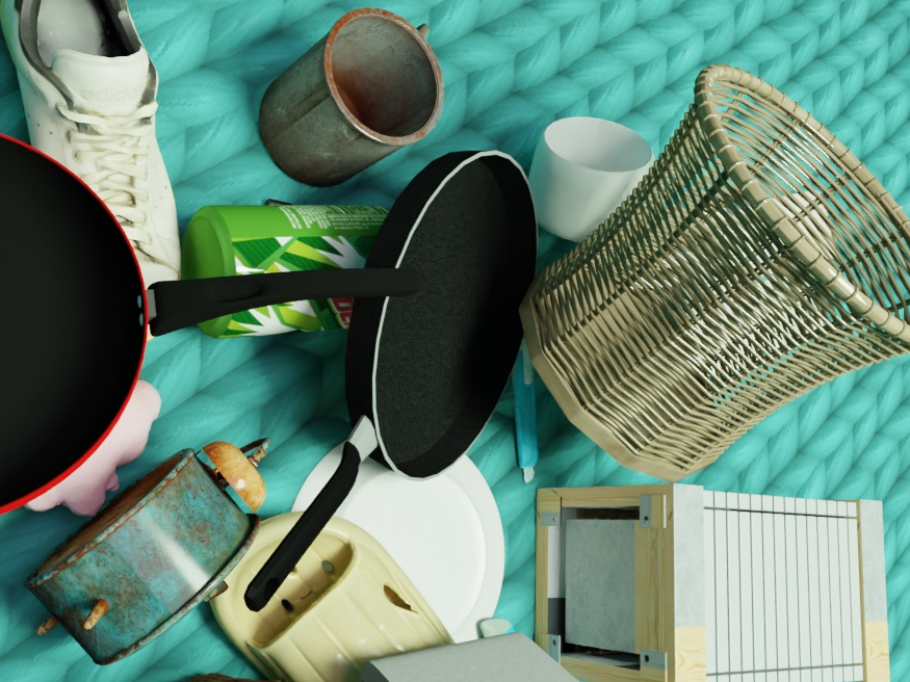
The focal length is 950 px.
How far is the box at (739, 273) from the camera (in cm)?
82.0
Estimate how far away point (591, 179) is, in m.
0.740
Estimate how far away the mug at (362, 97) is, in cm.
65.7
